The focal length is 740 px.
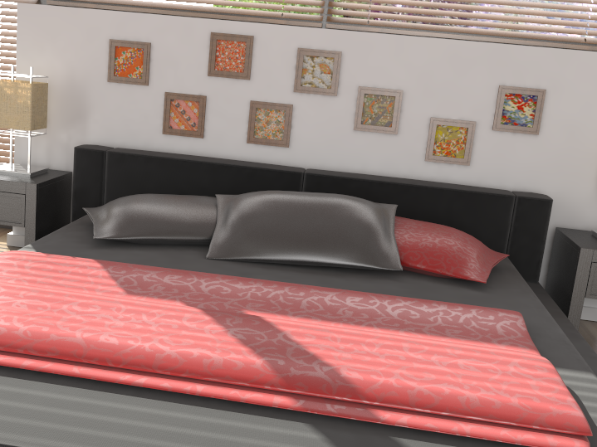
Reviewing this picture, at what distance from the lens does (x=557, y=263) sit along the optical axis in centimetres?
329

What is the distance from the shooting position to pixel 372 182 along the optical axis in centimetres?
327

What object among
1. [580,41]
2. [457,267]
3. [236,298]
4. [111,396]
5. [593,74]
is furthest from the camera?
[580,41]

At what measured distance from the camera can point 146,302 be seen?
2.01 m

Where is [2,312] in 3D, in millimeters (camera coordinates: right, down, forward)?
(-741, 223, 1809)

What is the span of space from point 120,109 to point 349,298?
5.82 feet

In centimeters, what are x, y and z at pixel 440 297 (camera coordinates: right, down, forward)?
(48, 25, 252)

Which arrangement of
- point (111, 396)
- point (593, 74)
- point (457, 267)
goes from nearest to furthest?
point (111, 396), point (457, 267), point (593, 74)

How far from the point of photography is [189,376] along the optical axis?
63.6 inches

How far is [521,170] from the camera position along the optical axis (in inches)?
133

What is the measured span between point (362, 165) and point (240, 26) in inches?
33.5

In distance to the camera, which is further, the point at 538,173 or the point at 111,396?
the point at 538,173

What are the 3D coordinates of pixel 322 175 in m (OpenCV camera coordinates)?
(0.11, -0.21, 3.28)

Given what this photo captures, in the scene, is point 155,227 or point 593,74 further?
point 593,74

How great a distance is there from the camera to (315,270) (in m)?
2.68

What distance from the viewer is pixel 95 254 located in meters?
2.58

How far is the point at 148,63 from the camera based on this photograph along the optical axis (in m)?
3.43

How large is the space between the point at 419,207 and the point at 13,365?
6.80ft

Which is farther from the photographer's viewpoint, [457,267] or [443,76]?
[443,76]

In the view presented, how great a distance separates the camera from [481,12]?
11.8 ft

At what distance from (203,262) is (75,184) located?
109 centimetres

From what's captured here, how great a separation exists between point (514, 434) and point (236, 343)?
65 cm

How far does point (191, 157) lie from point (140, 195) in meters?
0.47
